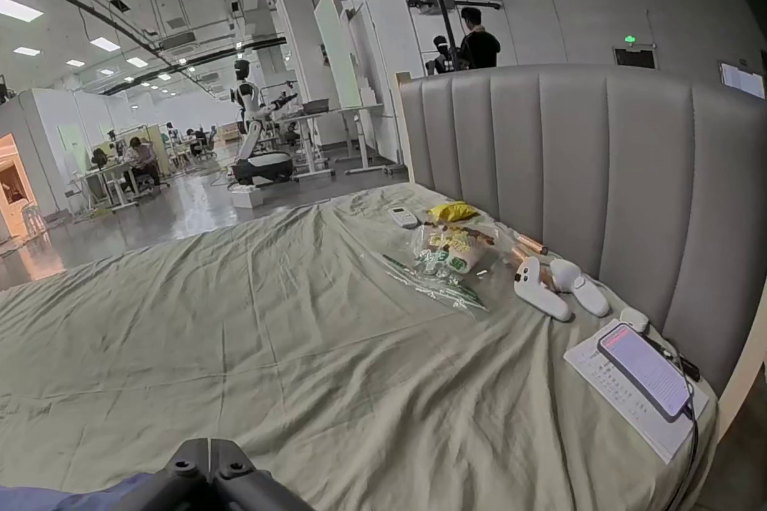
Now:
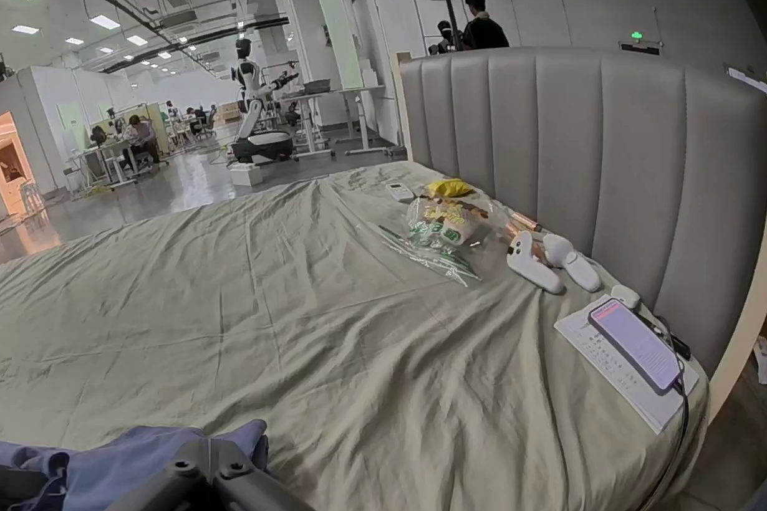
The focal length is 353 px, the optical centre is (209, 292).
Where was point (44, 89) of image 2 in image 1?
[45, 111]
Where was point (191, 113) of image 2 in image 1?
[191, 135]
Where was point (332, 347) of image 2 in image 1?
[337, 387]
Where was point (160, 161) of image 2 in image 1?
[161, 182]
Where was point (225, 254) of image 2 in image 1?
[227, 286]
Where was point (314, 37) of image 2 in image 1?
[312, 57]
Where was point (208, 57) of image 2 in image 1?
[207, 78]
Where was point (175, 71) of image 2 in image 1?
[175, 93]
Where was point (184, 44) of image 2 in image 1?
[183, 65]
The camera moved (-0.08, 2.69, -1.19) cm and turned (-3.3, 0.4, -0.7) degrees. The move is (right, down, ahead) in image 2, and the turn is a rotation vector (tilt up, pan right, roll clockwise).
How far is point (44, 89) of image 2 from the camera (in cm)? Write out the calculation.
Match in image 1: (45, 111)
Lens distortion: too large to triangulate
Estimated depth ≈ 604.1 cm
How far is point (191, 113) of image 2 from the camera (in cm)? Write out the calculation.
Match in image 1: (191, 135)
Lens distortion: too large to triangulate
Estimated depth ≈ 663.9 cm
